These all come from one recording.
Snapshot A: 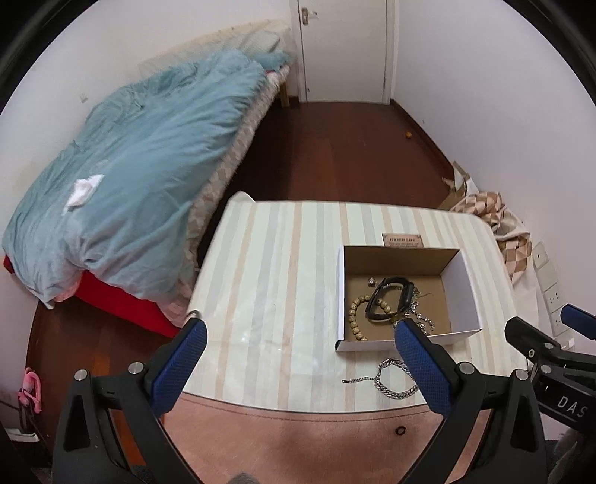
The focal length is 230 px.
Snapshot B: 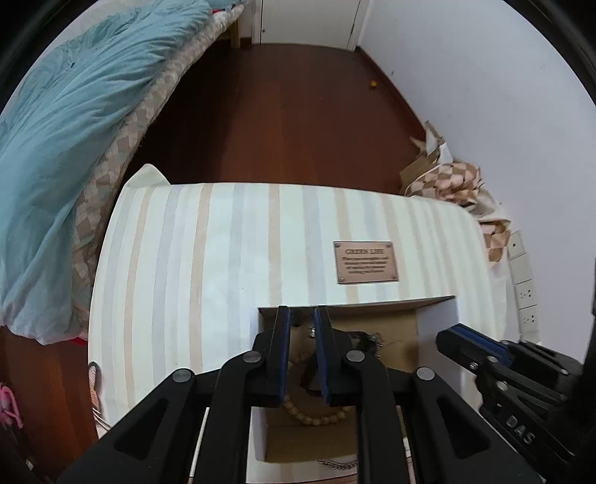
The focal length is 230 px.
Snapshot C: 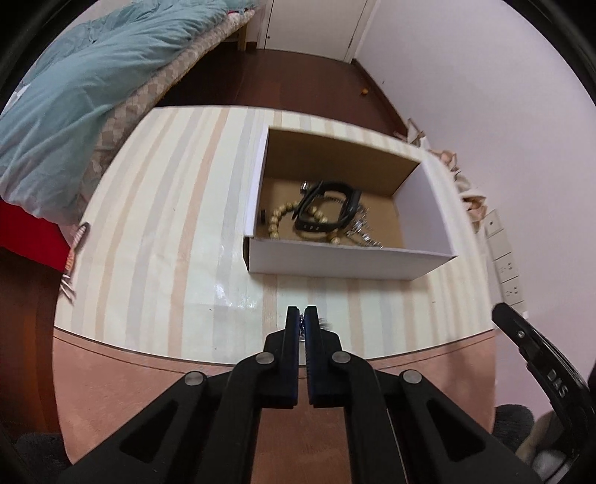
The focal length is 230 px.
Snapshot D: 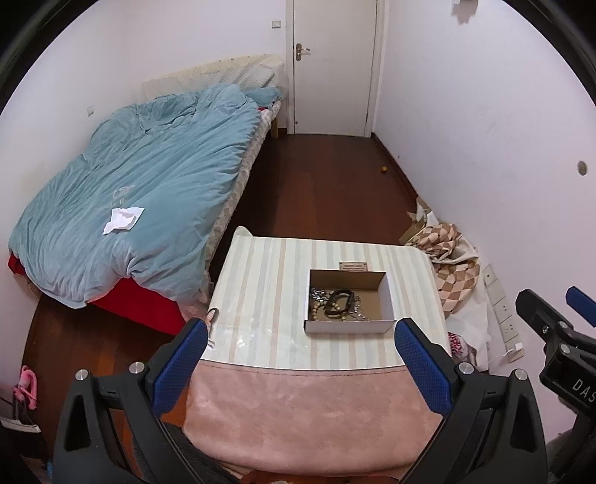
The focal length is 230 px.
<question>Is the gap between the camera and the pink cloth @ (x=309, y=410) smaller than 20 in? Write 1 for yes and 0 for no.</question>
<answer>1</answer>
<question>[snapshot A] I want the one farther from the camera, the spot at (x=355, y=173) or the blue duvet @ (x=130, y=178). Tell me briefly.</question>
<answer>The spot at (x=355, y=173) is the more distant one.</answer>
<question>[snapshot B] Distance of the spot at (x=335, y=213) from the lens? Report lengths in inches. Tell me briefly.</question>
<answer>The depth is 10.4 in.</answer>
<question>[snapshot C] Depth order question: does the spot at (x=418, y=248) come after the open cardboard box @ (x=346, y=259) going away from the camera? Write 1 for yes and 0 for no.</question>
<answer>1</answer>
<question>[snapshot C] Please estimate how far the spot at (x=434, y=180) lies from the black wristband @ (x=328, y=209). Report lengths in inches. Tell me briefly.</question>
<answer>About 8.9 in.</answer>
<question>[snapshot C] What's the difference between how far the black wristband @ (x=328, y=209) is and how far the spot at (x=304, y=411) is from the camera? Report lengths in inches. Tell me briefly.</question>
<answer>3.4 in.</answer>
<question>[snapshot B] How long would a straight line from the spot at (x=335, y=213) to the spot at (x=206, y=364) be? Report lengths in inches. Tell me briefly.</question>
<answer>8.6 in or so.</answer>
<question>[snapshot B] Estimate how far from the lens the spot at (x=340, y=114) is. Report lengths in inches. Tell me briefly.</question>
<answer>Its depth is about 40.0 in.</answer>
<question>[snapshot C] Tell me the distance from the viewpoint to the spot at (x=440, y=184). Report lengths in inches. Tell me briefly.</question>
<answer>The depth is 13.0 in.</answer>
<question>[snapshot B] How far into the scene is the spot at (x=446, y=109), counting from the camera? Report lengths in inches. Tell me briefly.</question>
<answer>That's 29.7 in.</answer>
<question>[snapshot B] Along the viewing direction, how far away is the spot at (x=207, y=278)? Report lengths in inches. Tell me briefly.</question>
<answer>The spot at (x=207, y=278) sits about 8.7 in away.</answer>
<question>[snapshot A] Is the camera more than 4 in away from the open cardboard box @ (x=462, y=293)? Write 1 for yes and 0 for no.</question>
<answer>1</answer>
